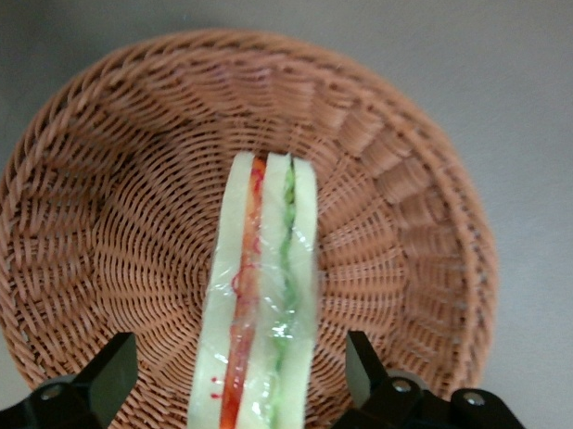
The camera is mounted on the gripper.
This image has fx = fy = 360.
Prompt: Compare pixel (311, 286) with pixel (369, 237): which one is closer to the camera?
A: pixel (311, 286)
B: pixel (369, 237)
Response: A

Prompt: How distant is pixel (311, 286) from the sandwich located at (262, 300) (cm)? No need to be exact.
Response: 3 centimeters.

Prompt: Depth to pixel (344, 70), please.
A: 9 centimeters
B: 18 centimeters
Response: B

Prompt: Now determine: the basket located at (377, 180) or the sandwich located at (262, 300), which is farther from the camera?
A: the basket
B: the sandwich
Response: A

